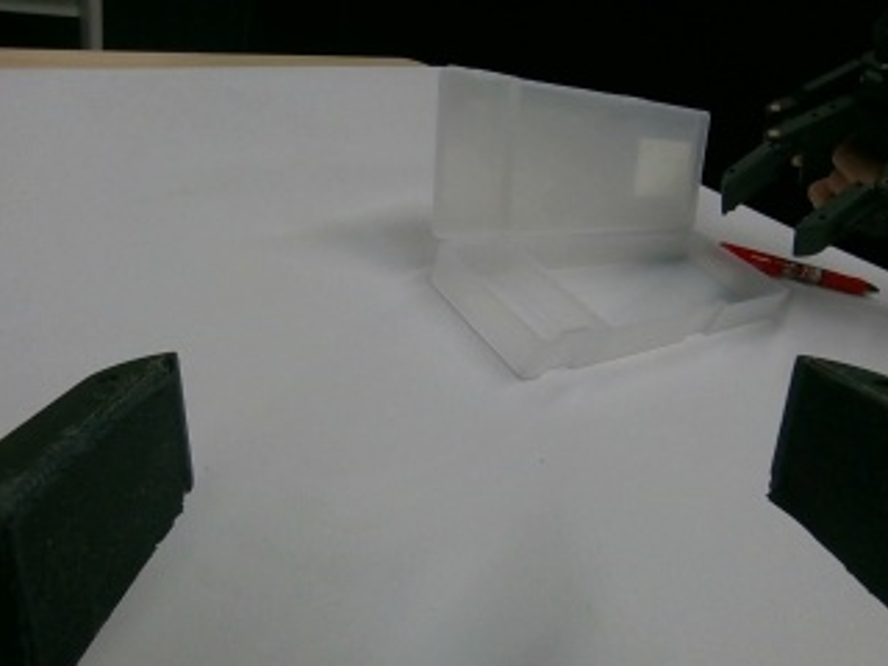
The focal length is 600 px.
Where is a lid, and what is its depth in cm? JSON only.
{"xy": [564, 159], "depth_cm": 31.5}
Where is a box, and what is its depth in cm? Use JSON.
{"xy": [581, 273], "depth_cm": 33.6}
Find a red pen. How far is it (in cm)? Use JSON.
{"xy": [853, 284], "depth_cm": 43.6}
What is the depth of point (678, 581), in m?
0.180
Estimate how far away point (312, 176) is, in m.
0.346
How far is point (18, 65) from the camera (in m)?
0.413
